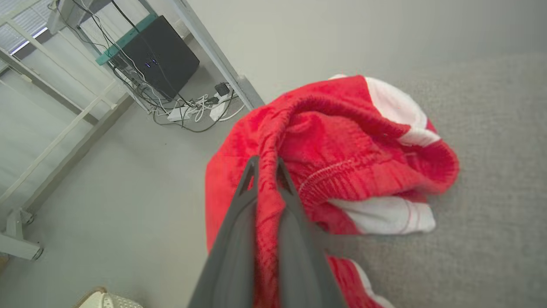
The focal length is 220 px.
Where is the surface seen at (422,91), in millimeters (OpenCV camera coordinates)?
(140, -59, 198)

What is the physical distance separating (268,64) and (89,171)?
177.7 centimetres

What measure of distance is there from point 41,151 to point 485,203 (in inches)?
95.86

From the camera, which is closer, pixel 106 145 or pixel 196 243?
pixel 196 243

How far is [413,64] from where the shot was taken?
44.9cm

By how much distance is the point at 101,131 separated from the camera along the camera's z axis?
74.04 inches

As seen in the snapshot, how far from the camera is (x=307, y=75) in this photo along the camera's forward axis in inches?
22.88

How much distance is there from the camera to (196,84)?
146.5 cm

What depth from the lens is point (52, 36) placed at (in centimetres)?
152.2

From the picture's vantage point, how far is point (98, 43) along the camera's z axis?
4.066ft

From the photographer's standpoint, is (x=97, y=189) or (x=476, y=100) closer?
(x=476, y=100)

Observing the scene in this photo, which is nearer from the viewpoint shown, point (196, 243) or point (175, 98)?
point (196, 243)

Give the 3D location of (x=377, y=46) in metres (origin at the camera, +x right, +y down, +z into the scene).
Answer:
(0.223, -0.231, 0.448)

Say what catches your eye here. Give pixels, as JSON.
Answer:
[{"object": "white basket", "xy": [106, 303]}]

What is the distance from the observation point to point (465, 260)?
110 mm

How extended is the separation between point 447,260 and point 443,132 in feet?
0.31

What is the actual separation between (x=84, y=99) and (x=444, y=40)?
240.5 centimetres

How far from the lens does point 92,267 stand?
90.4cm
